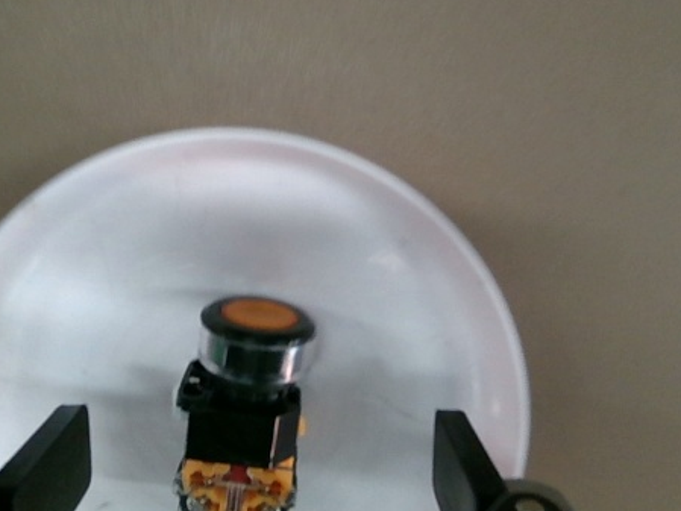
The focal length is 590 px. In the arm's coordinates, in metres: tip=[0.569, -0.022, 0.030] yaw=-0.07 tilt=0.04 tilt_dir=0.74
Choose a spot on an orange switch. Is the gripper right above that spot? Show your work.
Orange switch: at (244, 432)
Where the gripper would land: (267, 410)
Offset right in the picture ~ -0.007 m
Offset up in the picture ~ -0.006 m
Picture right, in the arm's axes = (cos(yaw), sin(yaw)) = (cos(-0.07), sin(-0.07)) = (0.998, -0.070)
Picture up, in the arm's axes = (-sin(yaw), cos(yaw)) = (0.070, 0.998)
Move = offset right * picture right + offset up * picture up = -0.007 * (0.998, -0.070) + (-0.006) * (0.070, 0.998) = (-0.007, -0.005) m
Target = tip + move = (0.569, -0.022) + (-0.007, -0.005) = (0.562, -0.027) m
Length of the move = sqrt((-0.007)**2 + (-0.005)**2) = 0.009 m
Lined up (within 0.02 m)? 0.009 < 0.02, so yes
